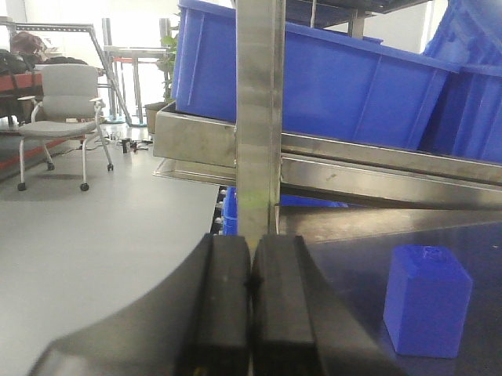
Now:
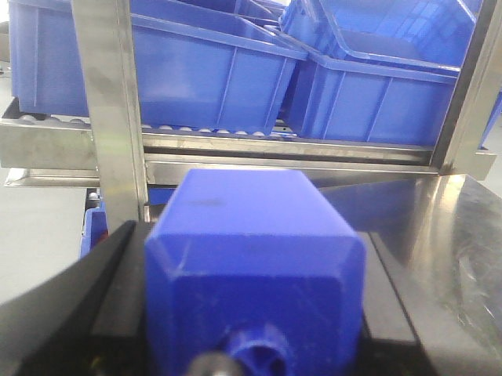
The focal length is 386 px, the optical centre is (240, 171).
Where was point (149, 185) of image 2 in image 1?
[282, 184]
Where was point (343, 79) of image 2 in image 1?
out of view
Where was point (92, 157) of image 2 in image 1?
[231, 153]
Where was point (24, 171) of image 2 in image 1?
[171, 164]
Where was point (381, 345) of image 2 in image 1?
on the gripper
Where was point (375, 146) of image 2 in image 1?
out of view
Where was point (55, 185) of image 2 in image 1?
[195, 179]
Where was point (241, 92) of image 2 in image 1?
[383, 106]
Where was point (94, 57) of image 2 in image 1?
[247, 45]
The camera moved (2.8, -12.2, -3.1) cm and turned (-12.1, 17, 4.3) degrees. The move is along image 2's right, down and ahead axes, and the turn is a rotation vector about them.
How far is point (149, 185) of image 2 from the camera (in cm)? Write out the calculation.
Same point in image 1: (282, 184)
Lens distortion: small
Without the rotation = (282, 184) rotated by (12.1, -17, -4.3) degrees = (164, 102)
Disparity in y = 102 - 185 = -83 px
Pixels from centre = 102 - 171 = -69 px
Depth = (focal length * move down - pixels from centre * move ahead) / disparity = (386 * (-12.2) - (-69) * (-3.1)) / (-83) = (-4709.2 - 213.9) / (-83) = -4923.1 / (-83) = 59.3 cm
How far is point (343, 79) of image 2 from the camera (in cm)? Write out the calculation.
Same point in image 1: out of view, so can't triangulate
Estimated depth ≈ 67.7 cm
